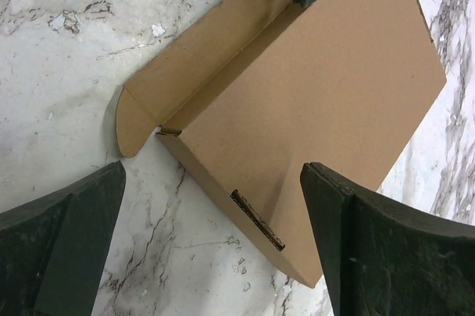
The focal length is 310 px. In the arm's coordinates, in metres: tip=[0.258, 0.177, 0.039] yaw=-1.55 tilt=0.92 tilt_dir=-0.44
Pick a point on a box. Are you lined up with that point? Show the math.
Box: pixel (273, 86)
Going straight down, the gripper lands at: (212, 167)
Error right in the picture ≈ 0.033 m
Error up in the picture ≈ 0.039 m
Picture right, in the arm's axes = (cos(yaw), sin(yaw)) = (cos(-1.55), sin(-1.55)) = (0.021, -1.000)
Picture up, in the arm's axes = (-sin(yaw), cos(yaw)) = (1.000, 0.021)
Move = error right × picture right + error up × picture up = 0.033 × (0.021, -1.000) + 0.039 × (1.000, 0.021) = (0.040, -0.032) m
Goal = tip + move = (0.258, 0.177) + (0.040, -0.032) = (0.298, 0.145) m
Distance to move = √(0.040² + (-0.032)²) = 0.051 m
Lined up (within 0.02 m)? 0.051 ≥ 0.02, so no
